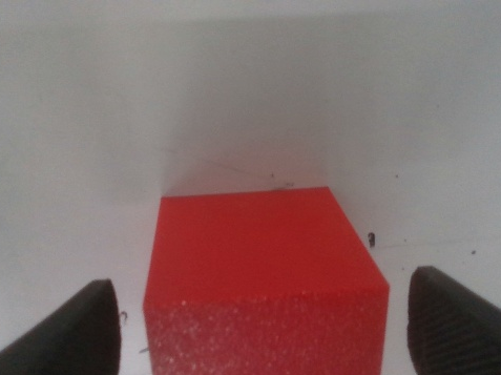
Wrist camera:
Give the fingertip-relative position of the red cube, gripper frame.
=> left 0.00 m, up 0.02 m, back 0.02 m
